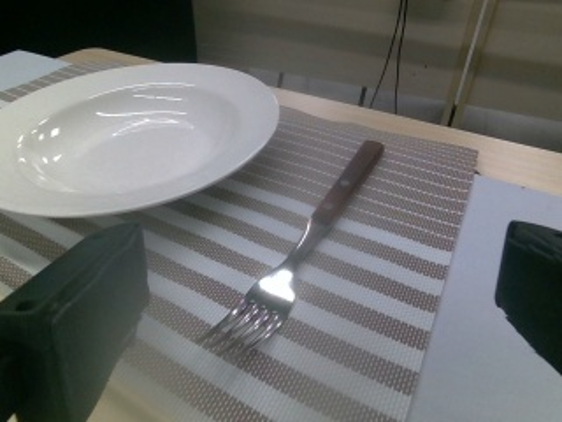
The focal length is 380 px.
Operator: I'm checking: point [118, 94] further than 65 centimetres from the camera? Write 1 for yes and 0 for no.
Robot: 0
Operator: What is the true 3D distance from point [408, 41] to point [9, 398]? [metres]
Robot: 1.441 metres
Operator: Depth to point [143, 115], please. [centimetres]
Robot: 33.1 centimetres
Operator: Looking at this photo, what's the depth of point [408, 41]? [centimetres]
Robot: 127.9 centimetres
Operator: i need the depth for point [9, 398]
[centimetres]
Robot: 5.8 centimetres
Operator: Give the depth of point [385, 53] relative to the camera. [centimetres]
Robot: 131.4 centimetres
